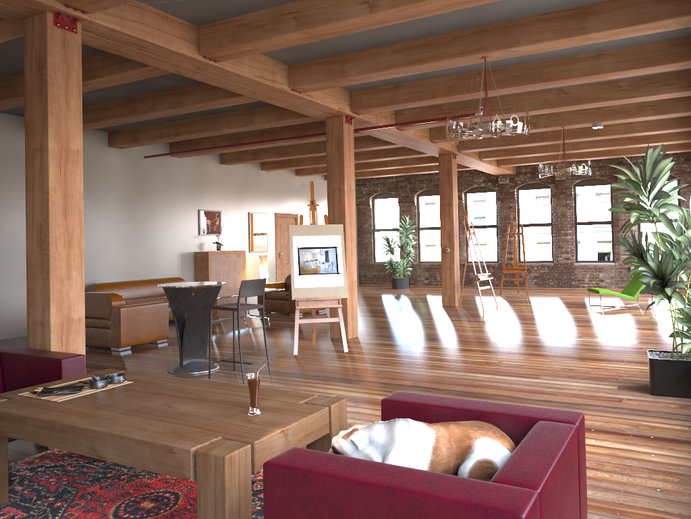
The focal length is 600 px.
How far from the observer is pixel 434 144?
10935 mm

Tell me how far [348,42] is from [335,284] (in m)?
2.88

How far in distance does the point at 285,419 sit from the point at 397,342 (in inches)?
213

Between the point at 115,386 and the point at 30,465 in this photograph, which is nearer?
the point at 115,386

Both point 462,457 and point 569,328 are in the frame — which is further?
point 569,328

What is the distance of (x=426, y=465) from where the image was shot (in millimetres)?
2218

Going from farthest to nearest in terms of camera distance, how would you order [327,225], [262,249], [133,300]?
[262,249], [133,300], [327,225]

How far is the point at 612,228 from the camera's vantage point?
15.2 meters

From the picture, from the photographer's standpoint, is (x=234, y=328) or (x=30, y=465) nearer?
(x=30, y=465)

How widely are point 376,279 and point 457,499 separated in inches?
656

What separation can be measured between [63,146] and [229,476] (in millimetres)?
3250

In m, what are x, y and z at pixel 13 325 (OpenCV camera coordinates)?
(-5.03, 1.42, 9.06)

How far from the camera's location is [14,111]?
8.93 meters

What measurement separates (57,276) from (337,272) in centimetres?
366

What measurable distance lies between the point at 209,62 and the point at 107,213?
5.79 meters

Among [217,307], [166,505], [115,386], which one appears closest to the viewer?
[166,505]

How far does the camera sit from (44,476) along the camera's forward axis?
3.43 metres

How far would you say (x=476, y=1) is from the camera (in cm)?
451

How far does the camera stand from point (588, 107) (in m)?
8.24

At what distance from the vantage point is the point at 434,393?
5189 mm

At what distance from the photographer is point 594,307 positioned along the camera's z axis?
1132cm

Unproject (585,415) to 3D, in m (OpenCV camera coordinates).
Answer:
(1.78, 1.37, 4.44)

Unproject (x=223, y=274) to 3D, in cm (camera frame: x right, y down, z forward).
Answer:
(-257, 89, 1260)
